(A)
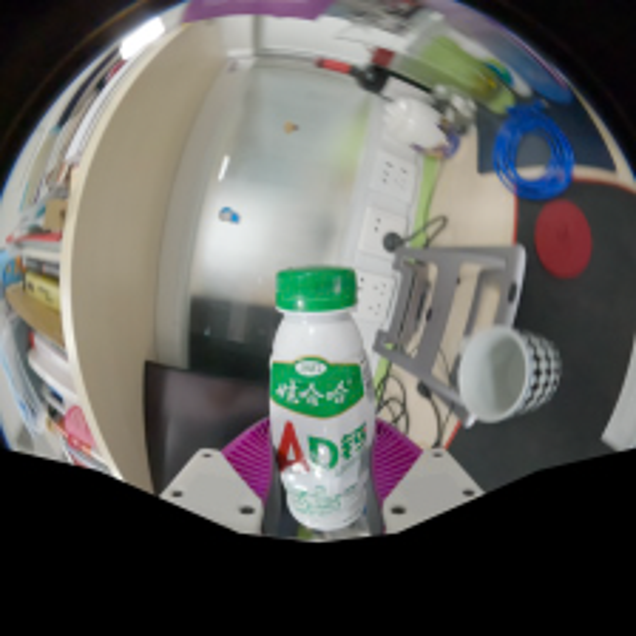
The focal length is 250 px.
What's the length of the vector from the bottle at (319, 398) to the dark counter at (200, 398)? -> 364 mm
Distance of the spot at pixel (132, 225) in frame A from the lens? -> 246 mm
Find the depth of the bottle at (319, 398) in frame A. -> 93 mm
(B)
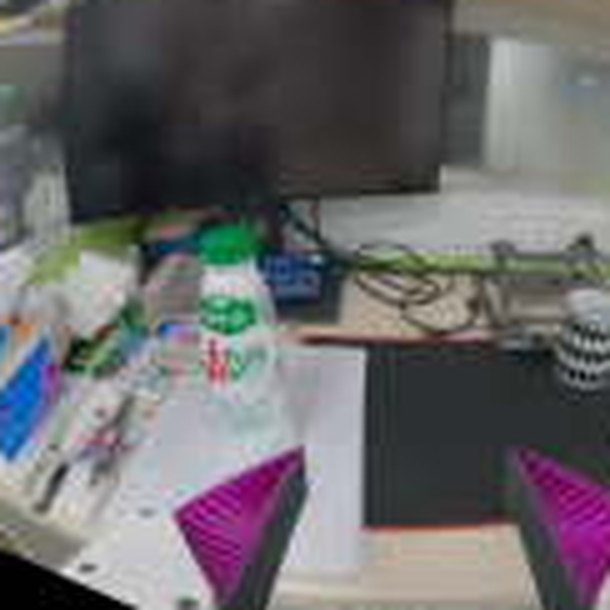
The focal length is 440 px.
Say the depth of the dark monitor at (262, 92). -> 542 mm
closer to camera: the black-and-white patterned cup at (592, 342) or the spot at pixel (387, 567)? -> the spot at pixel (387, 567)
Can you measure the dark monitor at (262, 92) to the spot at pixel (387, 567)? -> 560 mm
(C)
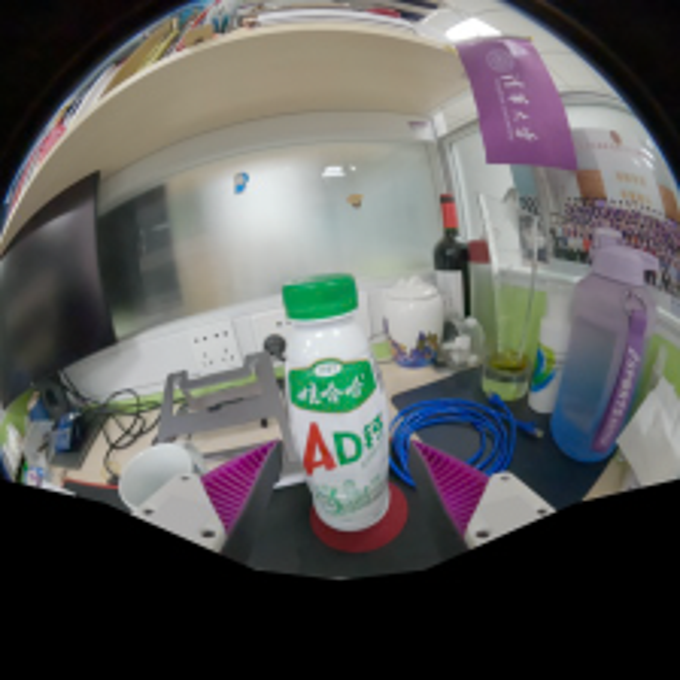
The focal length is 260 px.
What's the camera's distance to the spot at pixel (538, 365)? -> 250 mm
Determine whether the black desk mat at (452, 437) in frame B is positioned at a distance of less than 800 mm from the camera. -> yes
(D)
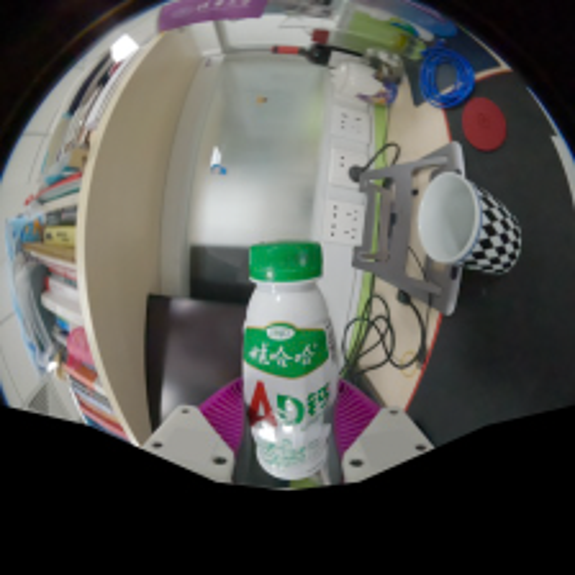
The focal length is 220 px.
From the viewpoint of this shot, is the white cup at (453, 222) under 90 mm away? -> no
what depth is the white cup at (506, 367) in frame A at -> 199 mm
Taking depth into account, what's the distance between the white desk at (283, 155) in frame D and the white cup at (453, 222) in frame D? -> 371 mm
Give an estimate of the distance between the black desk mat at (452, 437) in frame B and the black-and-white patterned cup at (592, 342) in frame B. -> 190 mm
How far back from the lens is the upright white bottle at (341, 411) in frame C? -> 125 mm
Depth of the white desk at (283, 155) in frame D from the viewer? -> 419 mm
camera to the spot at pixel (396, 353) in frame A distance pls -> 371 mm
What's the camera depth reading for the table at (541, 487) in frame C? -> 163 mm
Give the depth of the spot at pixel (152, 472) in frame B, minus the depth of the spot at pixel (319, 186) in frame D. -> -64 mm
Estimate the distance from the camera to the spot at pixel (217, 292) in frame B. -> 312 mm
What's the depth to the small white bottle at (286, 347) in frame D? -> 94 mm
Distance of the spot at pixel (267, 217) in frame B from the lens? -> 700 mm
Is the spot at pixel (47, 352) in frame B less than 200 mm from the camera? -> no
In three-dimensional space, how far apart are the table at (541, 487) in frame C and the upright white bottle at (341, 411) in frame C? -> 223 mm
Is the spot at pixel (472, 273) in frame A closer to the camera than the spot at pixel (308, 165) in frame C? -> yes
